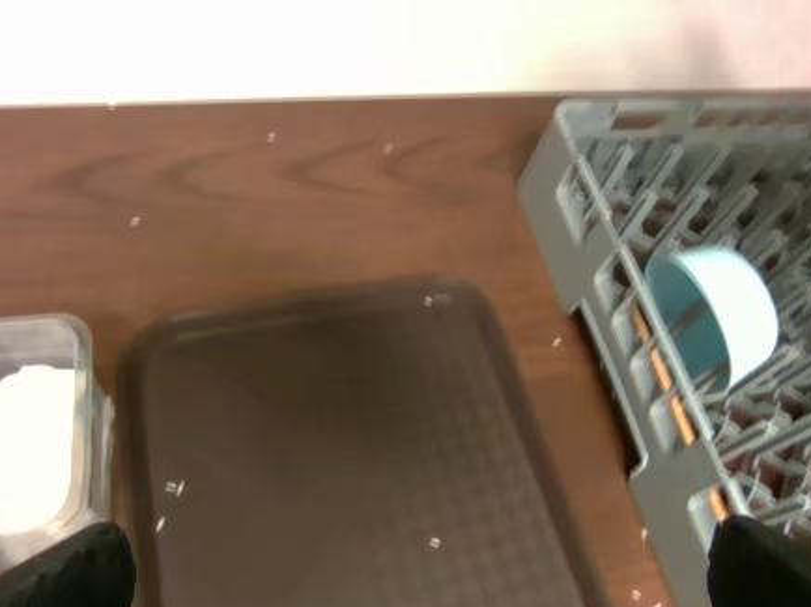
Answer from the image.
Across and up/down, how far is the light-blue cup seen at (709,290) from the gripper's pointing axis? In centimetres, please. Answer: 19.8 cm to the right and 8.3 cm down.
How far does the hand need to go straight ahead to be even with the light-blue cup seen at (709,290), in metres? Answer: 0.319 m.
